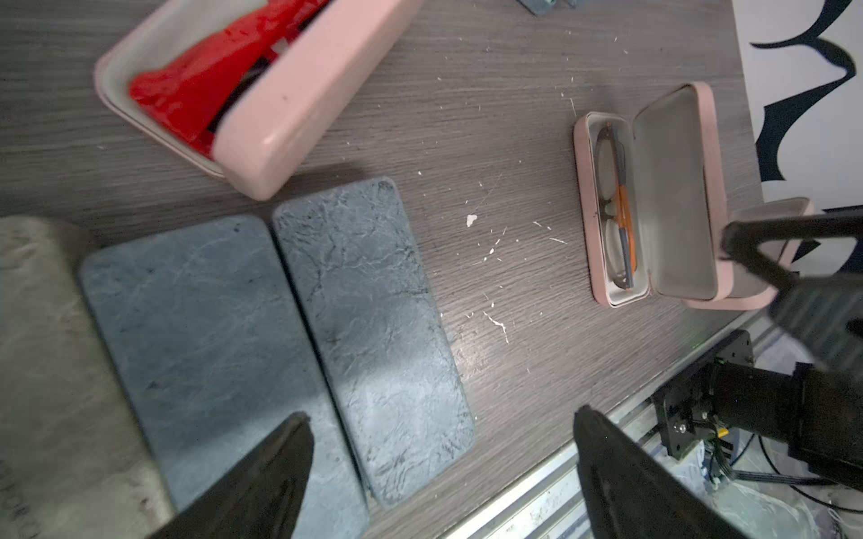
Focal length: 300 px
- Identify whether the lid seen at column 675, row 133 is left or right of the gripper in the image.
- Right.
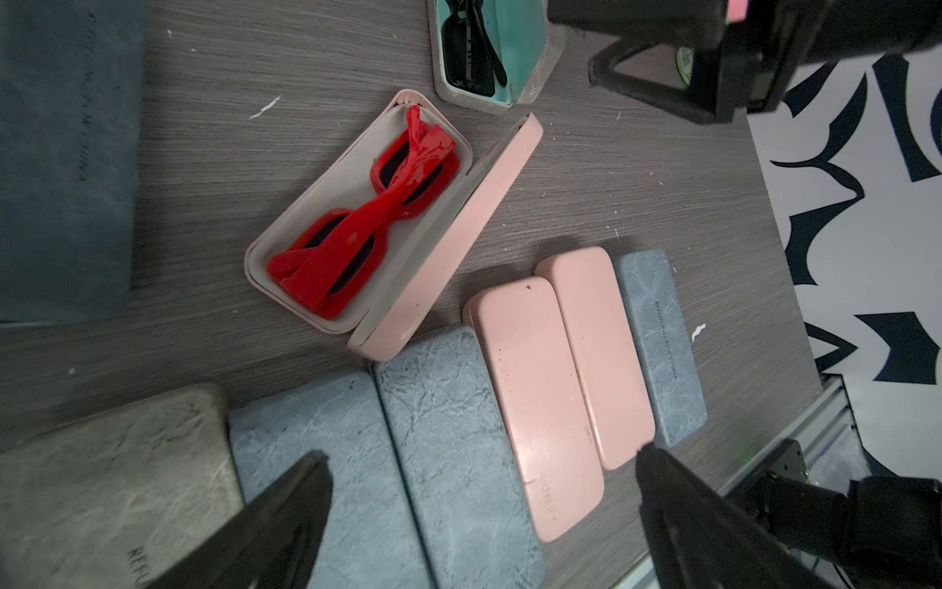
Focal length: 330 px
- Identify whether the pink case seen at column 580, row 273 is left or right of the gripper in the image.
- Right.
